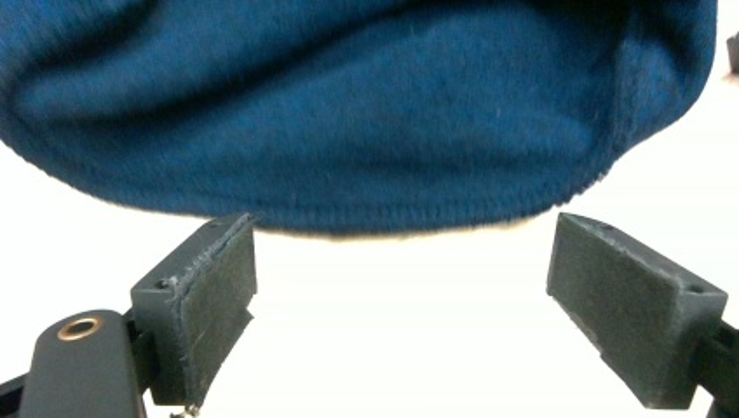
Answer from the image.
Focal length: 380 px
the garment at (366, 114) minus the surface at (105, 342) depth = 8.3 centimetres
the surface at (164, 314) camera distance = 6.5 centimetres
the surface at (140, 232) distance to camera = 13.2 centimetres
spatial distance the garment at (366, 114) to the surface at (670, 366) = 11.2 centimetres
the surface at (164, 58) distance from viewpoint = 14.3 centimetres
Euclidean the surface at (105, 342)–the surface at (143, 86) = 11.6 centimetres
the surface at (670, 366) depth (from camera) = 6.7 centimetres
